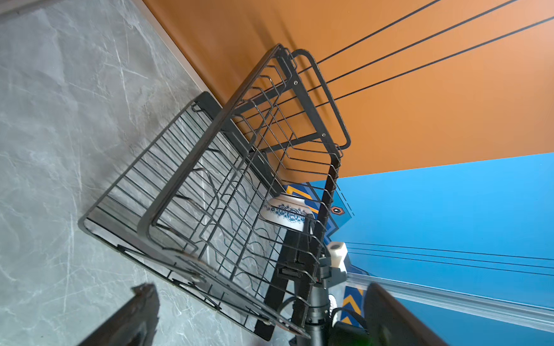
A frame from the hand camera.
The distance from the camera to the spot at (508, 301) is 683 mm.
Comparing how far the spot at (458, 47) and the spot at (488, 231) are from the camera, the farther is the spot at (488, 231).
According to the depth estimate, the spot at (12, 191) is 236 mm from the camera.
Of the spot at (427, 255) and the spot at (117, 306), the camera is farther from the spot at (427, 255).
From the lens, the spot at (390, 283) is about 874 mm away.
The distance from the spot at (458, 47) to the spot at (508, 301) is 784 mm.
